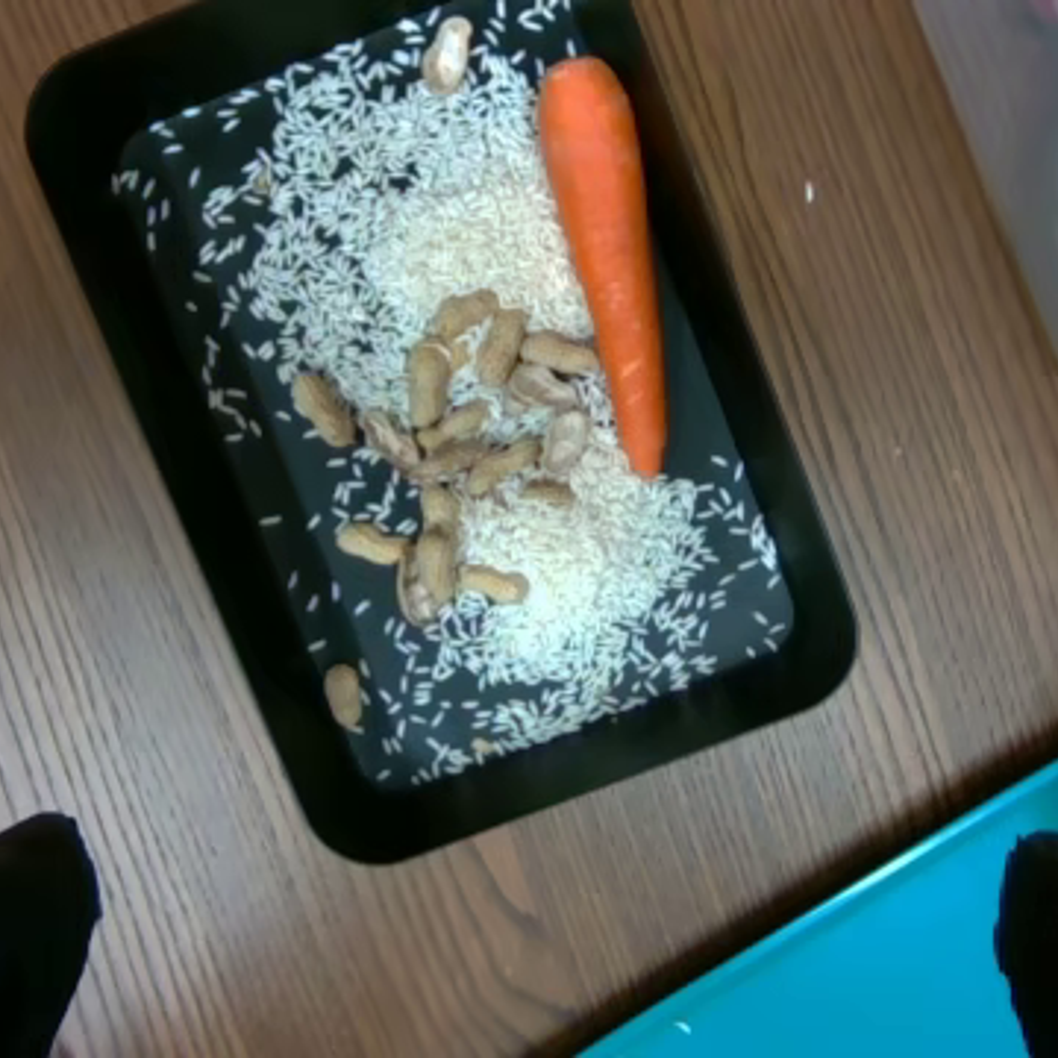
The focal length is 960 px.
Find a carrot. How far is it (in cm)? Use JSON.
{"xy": [589, 130], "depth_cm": 29.6}
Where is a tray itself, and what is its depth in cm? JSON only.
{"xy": [871, 980], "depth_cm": 35.0}
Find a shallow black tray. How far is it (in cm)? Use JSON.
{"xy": [204, 48], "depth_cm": 31.3}
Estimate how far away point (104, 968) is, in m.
0.353
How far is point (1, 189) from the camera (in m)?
0.330
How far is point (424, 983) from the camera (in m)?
0.353
